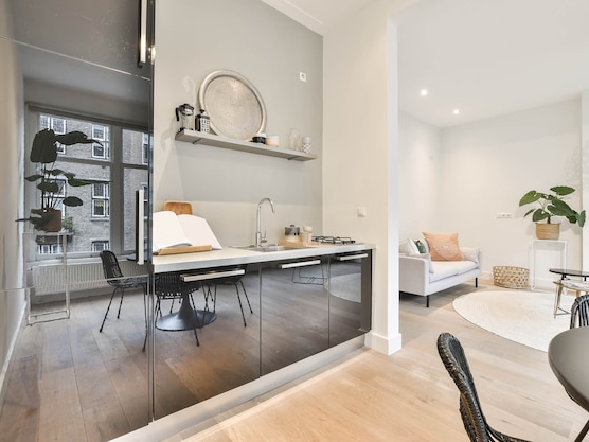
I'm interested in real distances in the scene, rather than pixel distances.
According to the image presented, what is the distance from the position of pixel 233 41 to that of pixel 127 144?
1679mm

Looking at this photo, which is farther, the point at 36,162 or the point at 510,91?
the point at 510,91

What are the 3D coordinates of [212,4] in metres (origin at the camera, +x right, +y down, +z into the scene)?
(-0.68, -1.79, 2.39)

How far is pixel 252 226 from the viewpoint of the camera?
8.67 ft

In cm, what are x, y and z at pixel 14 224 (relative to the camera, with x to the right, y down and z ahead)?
(-111, 1, 112)

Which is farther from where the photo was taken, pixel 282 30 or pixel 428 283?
pixel 428 283

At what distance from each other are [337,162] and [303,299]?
5.01 ft

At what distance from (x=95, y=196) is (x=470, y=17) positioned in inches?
140

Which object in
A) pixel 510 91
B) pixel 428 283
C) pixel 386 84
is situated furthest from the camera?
pixel 510 91

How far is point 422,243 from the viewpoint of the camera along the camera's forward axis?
488 cm

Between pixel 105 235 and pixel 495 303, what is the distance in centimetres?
473

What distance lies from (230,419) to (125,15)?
2215mm

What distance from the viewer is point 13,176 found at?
1107mm

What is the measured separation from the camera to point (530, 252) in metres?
5.33

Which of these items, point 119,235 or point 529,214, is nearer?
point 119,235

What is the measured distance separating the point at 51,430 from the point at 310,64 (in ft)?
11.2

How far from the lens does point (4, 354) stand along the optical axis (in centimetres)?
111

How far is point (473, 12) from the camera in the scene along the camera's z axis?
9.17 feet

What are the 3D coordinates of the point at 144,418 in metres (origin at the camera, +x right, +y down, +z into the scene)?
(-0.74, 0.97, 1.42)

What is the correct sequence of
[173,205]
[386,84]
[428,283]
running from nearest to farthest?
[173,205]
[386,84]
[428,283]

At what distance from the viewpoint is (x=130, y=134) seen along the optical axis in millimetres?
1386

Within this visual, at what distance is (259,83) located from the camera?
2710mm

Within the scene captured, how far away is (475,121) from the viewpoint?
593cm
